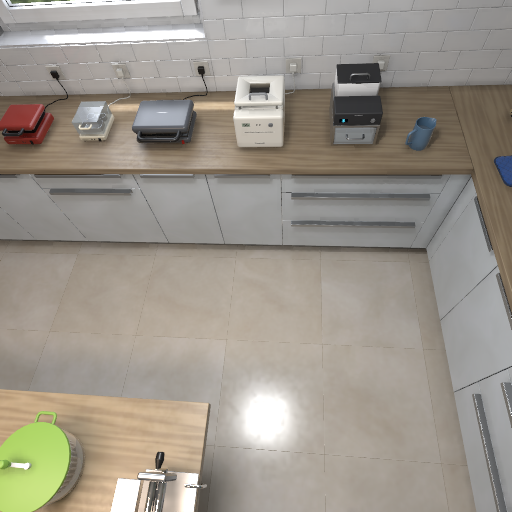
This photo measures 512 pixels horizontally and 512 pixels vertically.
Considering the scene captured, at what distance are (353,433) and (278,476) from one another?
463 millimetres

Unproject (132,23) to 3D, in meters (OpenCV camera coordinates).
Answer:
(-0.678, -1.277, 1.992)

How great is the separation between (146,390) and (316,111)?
1.899 meters

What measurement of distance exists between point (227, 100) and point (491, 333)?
5.901 feet

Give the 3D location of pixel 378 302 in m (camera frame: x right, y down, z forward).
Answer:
(0.795, 0.302, 2.352)

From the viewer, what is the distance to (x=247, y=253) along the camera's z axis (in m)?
2.614

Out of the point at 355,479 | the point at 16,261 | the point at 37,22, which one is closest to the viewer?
the point at 355,479

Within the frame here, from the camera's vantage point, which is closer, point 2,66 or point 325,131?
point 325,131

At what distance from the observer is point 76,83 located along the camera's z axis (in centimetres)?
217.5

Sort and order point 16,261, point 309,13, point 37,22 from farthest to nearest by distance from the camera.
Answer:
1. point 16,261
2. point 37,22
3. point 309,13

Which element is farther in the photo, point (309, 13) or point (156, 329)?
point (156, 329)

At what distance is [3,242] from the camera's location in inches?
111.59

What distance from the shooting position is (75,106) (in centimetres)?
218.6

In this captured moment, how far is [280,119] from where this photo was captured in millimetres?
1718

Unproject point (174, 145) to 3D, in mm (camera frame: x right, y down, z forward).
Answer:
(-438, -594, 1950)

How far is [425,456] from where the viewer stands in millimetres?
1907

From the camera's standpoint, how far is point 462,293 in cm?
185.7

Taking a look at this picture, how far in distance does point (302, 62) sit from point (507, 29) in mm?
985

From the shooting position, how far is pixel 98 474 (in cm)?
119.4

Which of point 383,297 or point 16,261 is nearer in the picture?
point 383,297

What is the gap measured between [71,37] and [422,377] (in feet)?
9.028

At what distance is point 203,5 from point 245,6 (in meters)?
0.204

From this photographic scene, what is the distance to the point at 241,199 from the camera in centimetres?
207.7
